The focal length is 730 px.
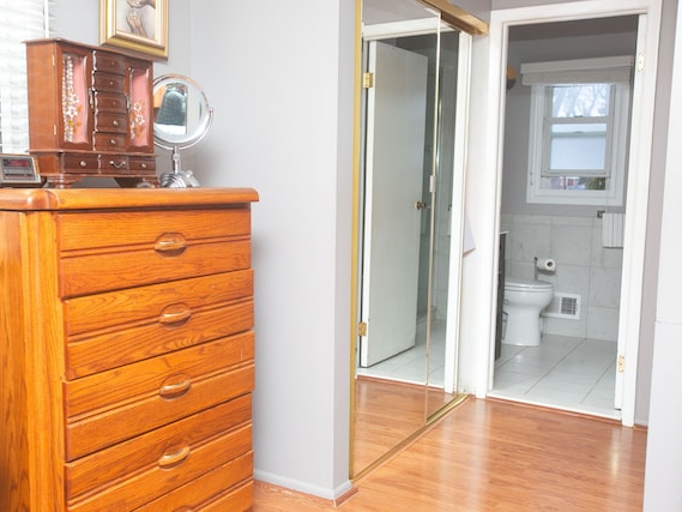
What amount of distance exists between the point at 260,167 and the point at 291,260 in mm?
367

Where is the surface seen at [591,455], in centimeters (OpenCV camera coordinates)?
(110, 88, 324)

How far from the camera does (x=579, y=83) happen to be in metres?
5.48

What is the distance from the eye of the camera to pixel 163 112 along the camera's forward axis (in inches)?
92.6

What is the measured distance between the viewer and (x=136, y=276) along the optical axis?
6.21ft

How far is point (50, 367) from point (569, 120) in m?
4.76

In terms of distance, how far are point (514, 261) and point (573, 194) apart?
674 mm

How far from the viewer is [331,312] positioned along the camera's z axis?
2613 mm

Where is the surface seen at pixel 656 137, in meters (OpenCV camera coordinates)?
(1.49, -0.56, 3.48)

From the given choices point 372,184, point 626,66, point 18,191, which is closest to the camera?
point 18,191

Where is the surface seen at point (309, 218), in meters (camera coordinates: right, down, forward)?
(-0.11, -0.13, 2.62)

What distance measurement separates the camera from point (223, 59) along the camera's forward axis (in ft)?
8.98

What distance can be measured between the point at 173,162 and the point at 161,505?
3.49 feet

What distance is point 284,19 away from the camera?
2597mm

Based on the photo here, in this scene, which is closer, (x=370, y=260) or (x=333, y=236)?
(x=333, y=236)

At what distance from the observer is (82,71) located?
1.94 metres

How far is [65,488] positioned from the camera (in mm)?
1732

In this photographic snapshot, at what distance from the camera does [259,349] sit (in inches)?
109

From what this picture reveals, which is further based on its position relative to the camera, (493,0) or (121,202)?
(493,0)

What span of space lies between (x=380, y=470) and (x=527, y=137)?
3.55 metres

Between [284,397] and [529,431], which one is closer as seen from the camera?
[284,397]

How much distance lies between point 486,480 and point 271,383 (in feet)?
3.14

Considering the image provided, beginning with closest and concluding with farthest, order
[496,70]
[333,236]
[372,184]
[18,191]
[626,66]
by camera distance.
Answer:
1. [18,191]
2. [333,236]
3. [372,184]
4. [496,70]
5. [626,66]
